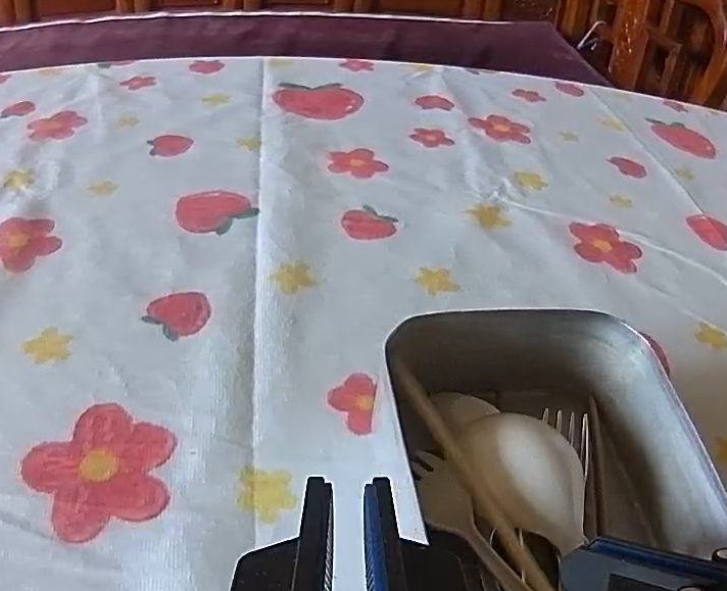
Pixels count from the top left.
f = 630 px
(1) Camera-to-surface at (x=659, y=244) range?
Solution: 42.4 centimeters
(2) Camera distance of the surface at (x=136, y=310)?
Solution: 31.7 centimeters
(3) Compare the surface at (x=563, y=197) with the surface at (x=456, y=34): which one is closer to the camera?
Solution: the surface at (x=563, y=197)
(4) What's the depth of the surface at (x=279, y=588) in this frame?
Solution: 8.7 centimeters
